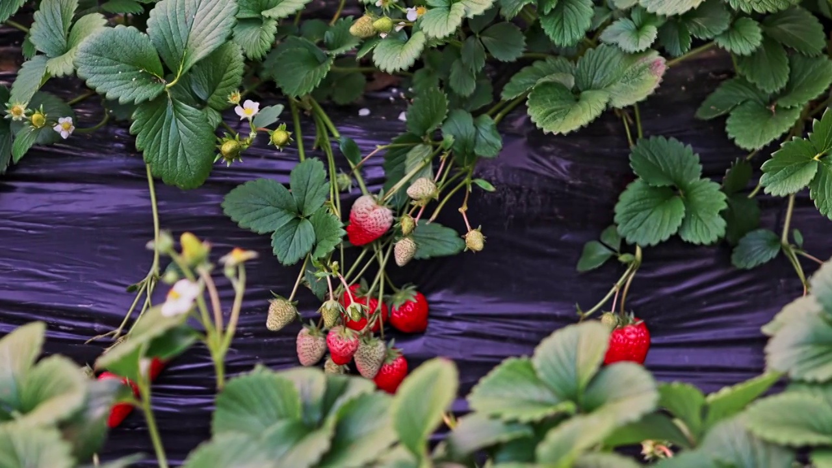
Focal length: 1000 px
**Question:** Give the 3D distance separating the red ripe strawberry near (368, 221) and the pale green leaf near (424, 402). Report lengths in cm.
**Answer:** approx. 31.1 cm

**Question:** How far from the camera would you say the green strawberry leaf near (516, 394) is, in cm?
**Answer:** approx. 53.8 cm

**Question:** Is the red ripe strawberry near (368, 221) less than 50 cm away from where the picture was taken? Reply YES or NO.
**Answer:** NO

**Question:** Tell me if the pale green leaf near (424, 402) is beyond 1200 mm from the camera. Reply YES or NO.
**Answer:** NO

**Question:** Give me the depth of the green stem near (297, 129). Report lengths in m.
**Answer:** approx. 0.871 m

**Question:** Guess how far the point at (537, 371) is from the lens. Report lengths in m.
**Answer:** approx. 0.542 m

